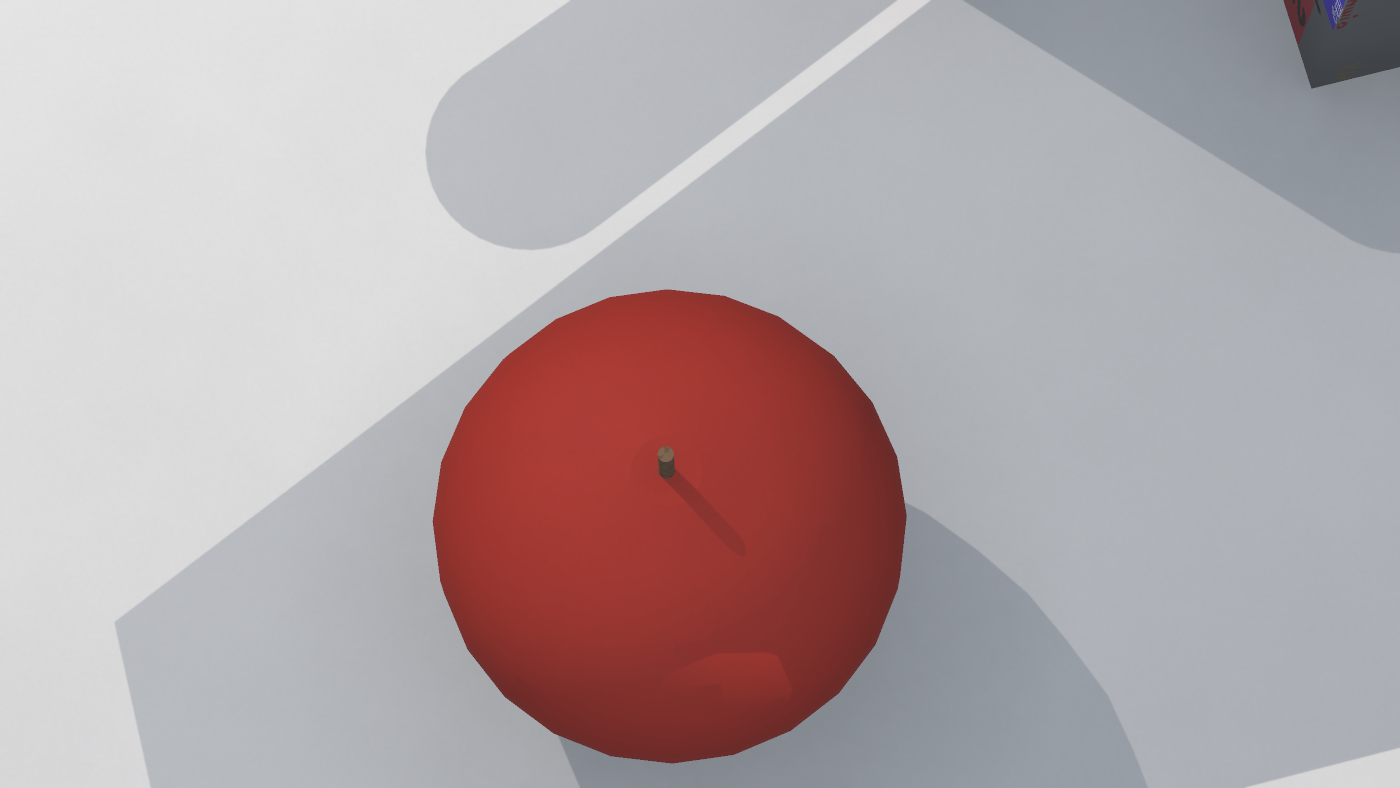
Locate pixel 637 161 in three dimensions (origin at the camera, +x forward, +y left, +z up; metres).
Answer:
(0.696, 0.011, 0.041)

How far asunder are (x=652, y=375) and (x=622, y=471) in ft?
0.055

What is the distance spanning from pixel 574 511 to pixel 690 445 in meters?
0.021

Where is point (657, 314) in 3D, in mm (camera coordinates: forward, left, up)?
(625, 7, 13)

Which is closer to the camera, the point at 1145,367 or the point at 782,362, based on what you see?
the point at 782,362

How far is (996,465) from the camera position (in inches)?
26.80

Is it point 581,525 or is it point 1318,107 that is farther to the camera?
point 1318,107

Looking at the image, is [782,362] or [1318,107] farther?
[1318,107]

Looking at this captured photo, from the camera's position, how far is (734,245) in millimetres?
692

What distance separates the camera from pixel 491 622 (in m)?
0.620

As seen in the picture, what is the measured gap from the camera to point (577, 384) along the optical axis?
24.25 inches

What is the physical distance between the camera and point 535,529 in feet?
2.003

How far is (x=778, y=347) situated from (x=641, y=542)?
4.2cm

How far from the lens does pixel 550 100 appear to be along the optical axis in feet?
2.296

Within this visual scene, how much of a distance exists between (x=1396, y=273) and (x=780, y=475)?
0.140 meters

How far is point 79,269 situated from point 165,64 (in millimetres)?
41

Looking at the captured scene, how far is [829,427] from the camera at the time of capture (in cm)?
61.9

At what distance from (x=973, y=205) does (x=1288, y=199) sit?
5.6cm

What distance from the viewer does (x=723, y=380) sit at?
0.614 metres

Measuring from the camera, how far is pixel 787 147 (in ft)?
2.287

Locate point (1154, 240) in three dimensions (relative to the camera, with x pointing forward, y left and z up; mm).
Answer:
(692, -80, 27)
